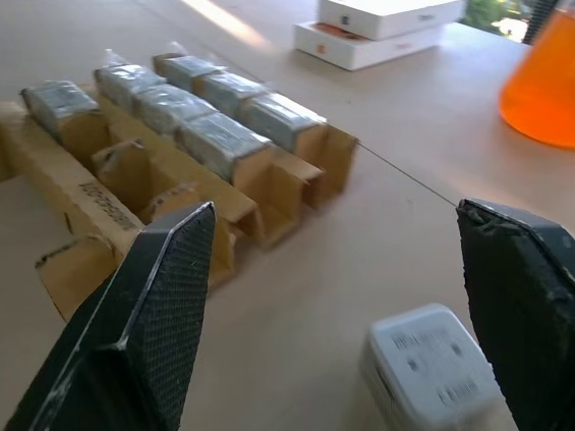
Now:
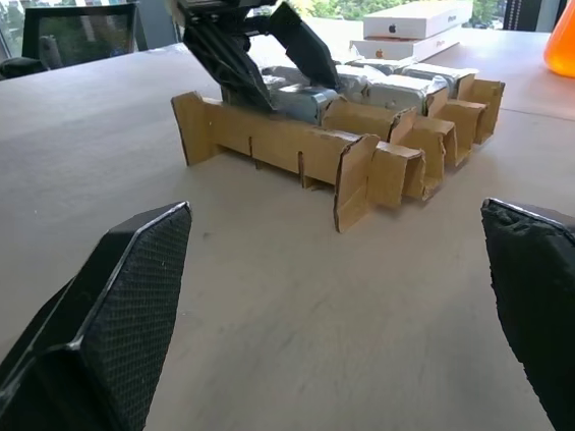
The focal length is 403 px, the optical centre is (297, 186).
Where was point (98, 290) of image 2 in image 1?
on the gripper
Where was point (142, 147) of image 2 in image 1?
out of view
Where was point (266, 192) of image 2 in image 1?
[13, 243]
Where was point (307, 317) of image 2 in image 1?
out of view
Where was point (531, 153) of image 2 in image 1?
[364, 257]
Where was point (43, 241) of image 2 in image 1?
out of view
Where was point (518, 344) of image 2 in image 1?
on the gripper
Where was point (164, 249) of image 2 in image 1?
on the gripper
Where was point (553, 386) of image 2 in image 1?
on the gripper
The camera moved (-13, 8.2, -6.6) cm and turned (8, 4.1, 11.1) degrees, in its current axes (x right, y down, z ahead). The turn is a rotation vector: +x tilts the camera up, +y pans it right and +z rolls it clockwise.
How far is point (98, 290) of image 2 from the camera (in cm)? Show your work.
In image 1: it moves with the camera, so can't triangulate
Depth ≈ 6.2 cm
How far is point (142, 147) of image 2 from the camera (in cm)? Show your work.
In image 1: out of view, so can't triangulate
Depth ≈ 32.6 cm
